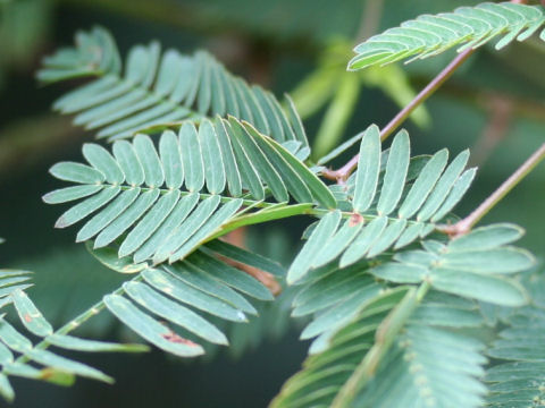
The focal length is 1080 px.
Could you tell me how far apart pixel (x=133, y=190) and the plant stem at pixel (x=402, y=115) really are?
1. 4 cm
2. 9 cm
1. 4 cm

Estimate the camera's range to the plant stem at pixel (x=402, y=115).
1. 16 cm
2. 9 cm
1. 16 cm

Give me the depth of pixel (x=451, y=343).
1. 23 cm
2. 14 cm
2. 14 cm

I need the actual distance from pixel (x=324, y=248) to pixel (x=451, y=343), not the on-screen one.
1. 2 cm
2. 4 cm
1. 2 cm

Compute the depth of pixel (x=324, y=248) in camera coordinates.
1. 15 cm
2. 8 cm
1. 15 cm

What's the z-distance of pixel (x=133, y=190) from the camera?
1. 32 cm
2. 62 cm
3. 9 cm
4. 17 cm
4. 17 cm

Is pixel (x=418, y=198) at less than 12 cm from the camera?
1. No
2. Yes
1. No

